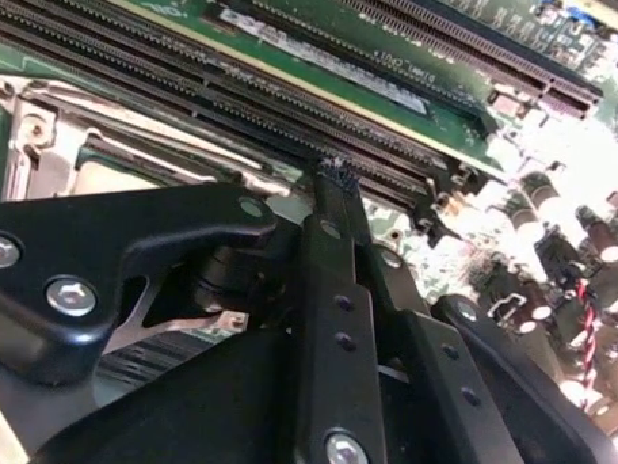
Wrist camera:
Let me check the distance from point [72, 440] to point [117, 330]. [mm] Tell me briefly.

Around 36 mm.

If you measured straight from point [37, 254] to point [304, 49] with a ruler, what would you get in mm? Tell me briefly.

Close to 79 mm.

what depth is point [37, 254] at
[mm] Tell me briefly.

Looks like 74 mm.

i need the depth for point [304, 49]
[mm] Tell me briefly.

Close to 126 mm.

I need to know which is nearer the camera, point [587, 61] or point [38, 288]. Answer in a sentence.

Point [38, 288] is in front.

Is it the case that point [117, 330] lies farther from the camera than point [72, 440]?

yes

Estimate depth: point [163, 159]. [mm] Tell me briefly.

156 mm from the camera.

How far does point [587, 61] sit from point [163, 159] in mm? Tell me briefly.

Just about 119 mm.

